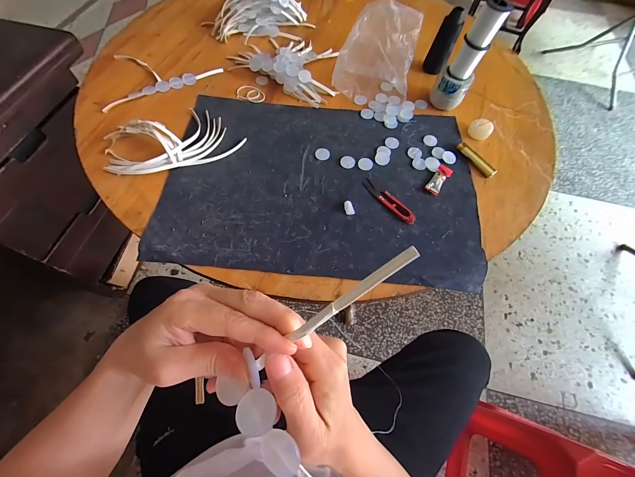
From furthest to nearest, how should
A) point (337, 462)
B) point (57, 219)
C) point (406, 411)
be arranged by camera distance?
point (57, 219) → point (406, 411) → point (337, 462)

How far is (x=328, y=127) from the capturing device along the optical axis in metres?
0.512

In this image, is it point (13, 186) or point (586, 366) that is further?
point (586, 366)

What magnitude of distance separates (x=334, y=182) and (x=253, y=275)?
201 millimetres

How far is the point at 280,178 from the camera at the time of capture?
45.7 centimetres

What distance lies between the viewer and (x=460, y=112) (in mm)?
554

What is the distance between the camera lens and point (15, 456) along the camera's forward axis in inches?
8.83

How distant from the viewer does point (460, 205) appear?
0.448 metres

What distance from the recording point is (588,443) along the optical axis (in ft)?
3.034

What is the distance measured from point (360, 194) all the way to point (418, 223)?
10.2 centimetres

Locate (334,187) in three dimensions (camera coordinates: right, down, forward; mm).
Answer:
(28, -84, 450)

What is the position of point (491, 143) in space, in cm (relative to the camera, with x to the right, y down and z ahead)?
(32.4, -17.8, 50.9)

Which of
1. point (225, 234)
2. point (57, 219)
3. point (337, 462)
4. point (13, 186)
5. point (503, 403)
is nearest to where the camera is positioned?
point (337, 462)

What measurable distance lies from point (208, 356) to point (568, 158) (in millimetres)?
1856

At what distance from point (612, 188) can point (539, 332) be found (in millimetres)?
799

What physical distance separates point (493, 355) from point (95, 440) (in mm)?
1172

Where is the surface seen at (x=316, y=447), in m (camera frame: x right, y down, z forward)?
(-0.001, 0.121, 0.158)

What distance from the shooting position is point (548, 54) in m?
1.719

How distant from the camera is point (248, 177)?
454 millimetres

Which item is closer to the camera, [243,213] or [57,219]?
[243,213]

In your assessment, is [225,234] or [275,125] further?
[275,125]

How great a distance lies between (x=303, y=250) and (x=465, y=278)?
0.238 meters

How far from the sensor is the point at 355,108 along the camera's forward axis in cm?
53.7
